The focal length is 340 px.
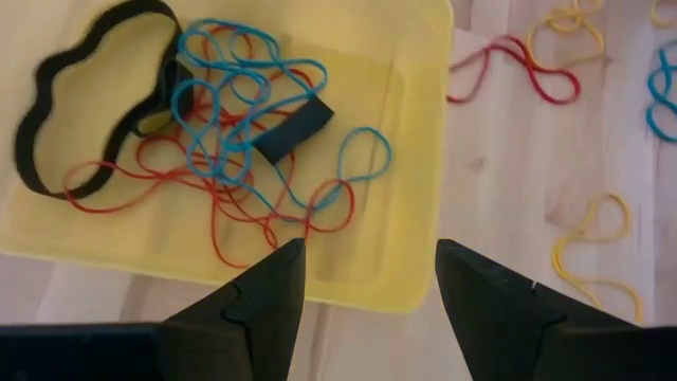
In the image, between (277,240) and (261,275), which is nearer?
(261,275)

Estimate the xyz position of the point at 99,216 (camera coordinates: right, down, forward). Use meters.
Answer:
(-0.150, 0.014, 0.210)

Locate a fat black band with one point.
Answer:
(90, 106)

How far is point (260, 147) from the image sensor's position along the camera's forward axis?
0.710 ft

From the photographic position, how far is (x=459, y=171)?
0.820 feet

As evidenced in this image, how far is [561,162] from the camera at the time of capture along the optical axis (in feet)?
0.861

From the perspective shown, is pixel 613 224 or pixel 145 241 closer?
pixel 145 241

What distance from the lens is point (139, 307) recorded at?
8.01 inches

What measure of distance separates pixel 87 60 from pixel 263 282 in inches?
9.67

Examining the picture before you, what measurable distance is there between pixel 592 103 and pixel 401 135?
0.168 metres

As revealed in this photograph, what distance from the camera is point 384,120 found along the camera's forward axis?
0.250 m

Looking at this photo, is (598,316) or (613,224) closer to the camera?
(598,316)

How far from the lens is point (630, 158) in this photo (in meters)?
0.271

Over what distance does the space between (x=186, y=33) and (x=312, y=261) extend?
7.04 inches

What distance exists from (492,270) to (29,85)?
29.3 cm

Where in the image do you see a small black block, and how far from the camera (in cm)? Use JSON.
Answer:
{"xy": [291, 127], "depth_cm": 22.0}

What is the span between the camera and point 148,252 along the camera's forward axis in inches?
8.28

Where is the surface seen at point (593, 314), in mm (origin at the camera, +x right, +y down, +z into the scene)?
(45, 22, 61)

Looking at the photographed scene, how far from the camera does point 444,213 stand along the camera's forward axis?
242 millimetres
